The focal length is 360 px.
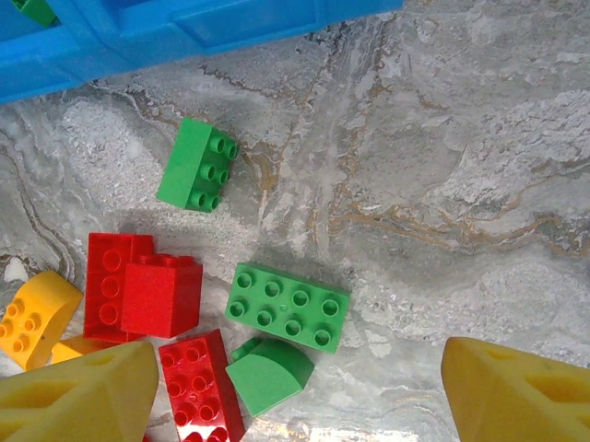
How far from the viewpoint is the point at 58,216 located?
25.1 centimetres

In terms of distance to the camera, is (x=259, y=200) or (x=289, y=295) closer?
(x=289, y=295)

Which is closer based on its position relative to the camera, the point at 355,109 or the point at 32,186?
the point at 355,109

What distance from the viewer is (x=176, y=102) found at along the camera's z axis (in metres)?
0.234

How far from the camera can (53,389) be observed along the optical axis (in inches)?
2.79

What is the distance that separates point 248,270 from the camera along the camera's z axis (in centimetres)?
19.7

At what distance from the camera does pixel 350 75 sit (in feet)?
0.685

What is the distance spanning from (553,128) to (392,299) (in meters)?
0.122

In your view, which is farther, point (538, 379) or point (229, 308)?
point (229, 308)

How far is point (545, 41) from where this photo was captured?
18.6cm

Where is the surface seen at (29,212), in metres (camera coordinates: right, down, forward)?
(-0.192, -0.007, 0.257)

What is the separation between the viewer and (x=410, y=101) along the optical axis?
201 mm

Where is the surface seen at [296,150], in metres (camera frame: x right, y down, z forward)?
(0.000, -0.042, 0.214)

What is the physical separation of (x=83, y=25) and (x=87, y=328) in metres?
0.167

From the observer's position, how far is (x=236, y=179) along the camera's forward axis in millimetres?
222

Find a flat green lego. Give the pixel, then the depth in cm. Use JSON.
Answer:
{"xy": [288, 308], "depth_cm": 19.1}

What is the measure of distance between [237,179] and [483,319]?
0.159 metres

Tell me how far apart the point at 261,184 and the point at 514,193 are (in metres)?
0.139
